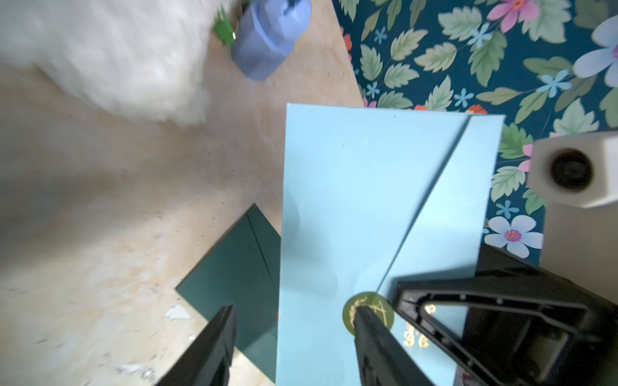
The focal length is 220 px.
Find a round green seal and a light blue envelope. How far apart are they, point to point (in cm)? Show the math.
Round green seal: at (370, 299), depth ≈ 11.1 cm
Light blue envelope: at (378, 220), depth ≈ 10.8 cm
Offset in the image plane ≈ 3.9 cm
Depth offset = 11.1 - 10.8 = 0.3 cm
Distance = √(offset in the image plane² + depth offset²) = √(3.9² + 0.3²) = 3.9 cm
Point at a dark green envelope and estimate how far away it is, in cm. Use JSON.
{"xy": [235, 276], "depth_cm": 21.5}
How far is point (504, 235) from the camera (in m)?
0.43
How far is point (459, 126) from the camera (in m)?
0.10
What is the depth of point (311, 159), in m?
0.11
